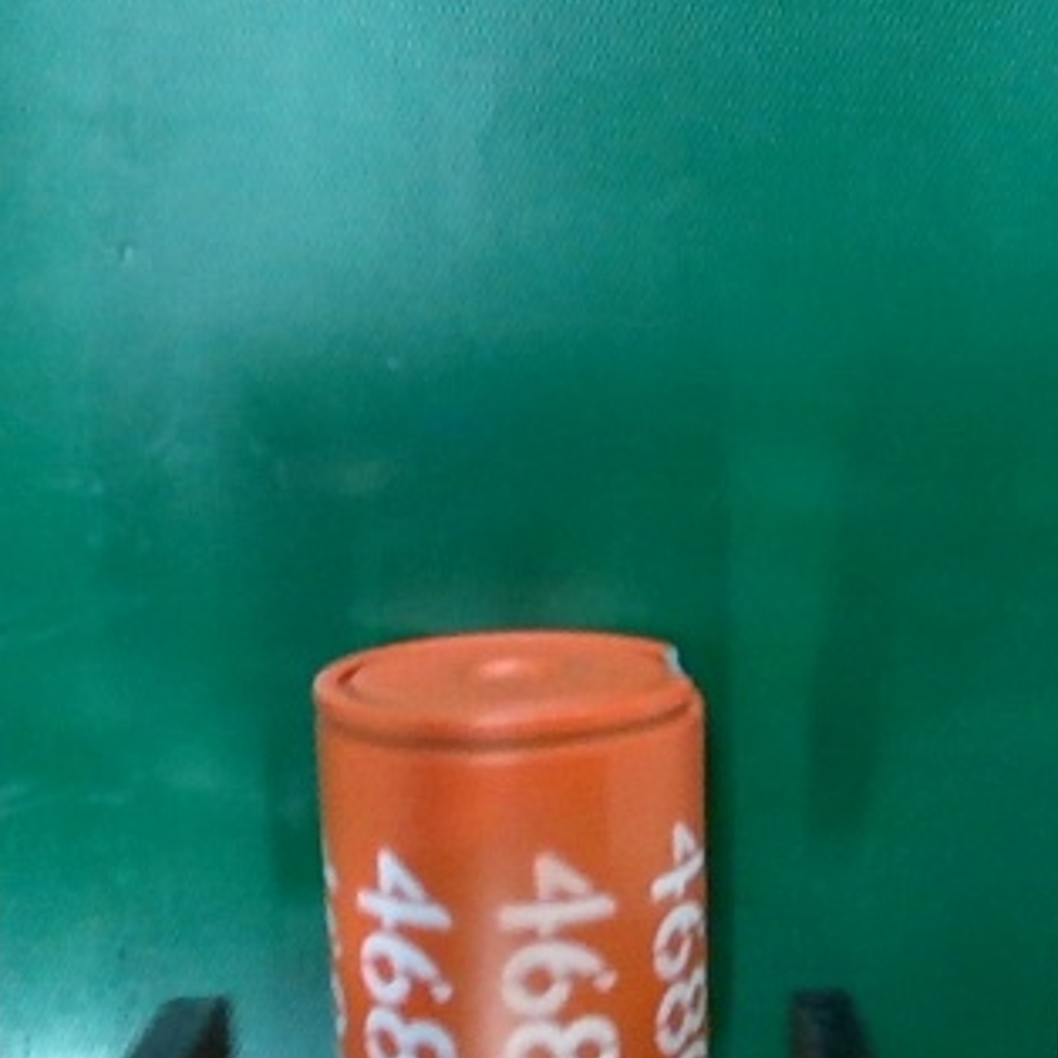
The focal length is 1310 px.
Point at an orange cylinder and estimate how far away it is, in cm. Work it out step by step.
Position in the image: (510, 985)
Endpoints: (338, 993), (705, 989)
Apparent size = √((705 − 338)² + (993 − 989)²) = 367 px
Actual size ≈ 4.2 cm
Depth = focal length × actual size / apparent size = 1310 × 4.2 / 367 = 15.0 cm
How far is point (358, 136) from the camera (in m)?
0.16
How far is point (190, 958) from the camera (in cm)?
17.6
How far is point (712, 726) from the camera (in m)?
0.17
